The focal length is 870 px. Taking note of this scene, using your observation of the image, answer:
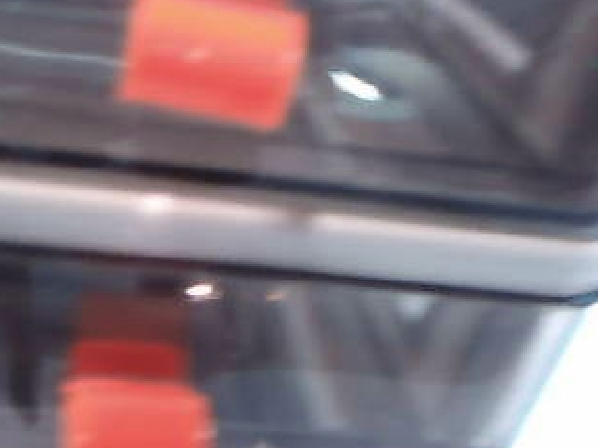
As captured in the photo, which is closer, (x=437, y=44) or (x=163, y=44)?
(x=163, y=44)

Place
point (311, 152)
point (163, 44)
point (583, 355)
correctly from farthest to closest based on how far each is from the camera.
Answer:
point (583, 355), point (311, 152), point (163, 44)

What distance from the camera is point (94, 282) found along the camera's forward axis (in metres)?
0.11

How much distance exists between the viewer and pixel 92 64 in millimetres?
104

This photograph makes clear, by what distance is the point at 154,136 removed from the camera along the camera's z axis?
10.5 cm

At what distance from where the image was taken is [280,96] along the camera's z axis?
9.4 centimetres

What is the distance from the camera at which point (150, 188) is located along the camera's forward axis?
10.5 centimetres

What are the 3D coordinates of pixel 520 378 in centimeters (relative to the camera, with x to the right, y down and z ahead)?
(3.3, 2.3, 13.9)

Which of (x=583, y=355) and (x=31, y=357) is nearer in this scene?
(x=31, y=357)

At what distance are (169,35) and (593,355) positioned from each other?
1.484 ft

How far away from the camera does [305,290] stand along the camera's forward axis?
12.3 centimetres

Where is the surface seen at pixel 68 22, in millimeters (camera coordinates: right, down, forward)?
(-29, -25, 104)

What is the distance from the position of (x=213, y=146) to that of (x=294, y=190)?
1.3cm

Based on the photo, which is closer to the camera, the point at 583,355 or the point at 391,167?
the point at 391,167

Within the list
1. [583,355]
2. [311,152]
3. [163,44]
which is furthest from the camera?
[583,355]

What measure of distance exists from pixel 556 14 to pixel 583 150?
0.02 meters

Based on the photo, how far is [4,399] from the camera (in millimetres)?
123

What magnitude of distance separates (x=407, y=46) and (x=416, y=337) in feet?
0.14

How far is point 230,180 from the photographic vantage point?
0.11 meters

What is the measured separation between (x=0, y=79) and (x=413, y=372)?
76 mm

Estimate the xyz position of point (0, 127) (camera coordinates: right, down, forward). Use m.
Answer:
(-0.035, -0.011, 0.100)

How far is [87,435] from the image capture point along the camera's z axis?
11.5cm

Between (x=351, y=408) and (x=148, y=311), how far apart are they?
0.127 feet
